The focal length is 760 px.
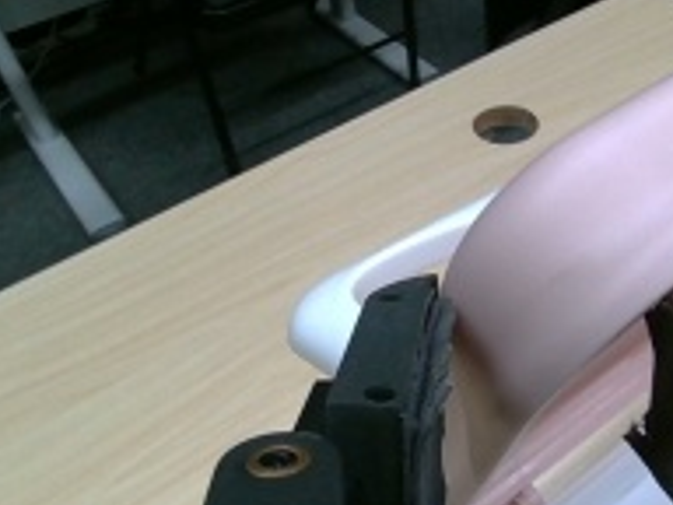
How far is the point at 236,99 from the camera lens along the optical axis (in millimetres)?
1839

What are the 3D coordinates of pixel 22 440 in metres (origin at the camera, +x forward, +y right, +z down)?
(0.436, -0.162, 0.101)

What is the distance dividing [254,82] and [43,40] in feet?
1.733

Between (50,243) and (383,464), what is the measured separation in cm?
161.2

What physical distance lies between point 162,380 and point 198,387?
0.84 inches

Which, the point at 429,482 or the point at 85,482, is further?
the point at 85,482

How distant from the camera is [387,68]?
1.822m

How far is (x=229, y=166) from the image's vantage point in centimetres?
152.1

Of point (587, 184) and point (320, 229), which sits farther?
point (320, 229)

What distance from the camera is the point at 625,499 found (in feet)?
0.777

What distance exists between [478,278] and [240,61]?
1.923 metres

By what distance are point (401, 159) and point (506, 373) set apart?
475 millimetres

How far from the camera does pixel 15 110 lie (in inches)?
76.07

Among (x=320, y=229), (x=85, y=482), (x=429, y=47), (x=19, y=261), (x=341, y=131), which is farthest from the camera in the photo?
(x=429, y=47)

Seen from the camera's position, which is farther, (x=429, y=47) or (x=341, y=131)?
(x=429, y=47)

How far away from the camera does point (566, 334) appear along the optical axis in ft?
0.283

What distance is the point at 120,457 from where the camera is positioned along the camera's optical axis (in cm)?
41.5

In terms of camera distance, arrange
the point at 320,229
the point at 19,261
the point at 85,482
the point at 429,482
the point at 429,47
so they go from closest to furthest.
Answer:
the point at 429,482 < the point at 85,482 < the point at 320,229 < the point at 19,261 < the point at 429,47

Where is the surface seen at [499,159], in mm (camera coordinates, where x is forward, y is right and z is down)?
(542, 118, -67)

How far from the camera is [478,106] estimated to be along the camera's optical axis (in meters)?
0.592

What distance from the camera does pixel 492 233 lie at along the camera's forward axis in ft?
0.310

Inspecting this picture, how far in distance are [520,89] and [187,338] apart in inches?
12.75

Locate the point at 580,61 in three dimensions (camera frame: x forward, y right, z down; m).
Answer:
(0.617, 0.202, -0.159)
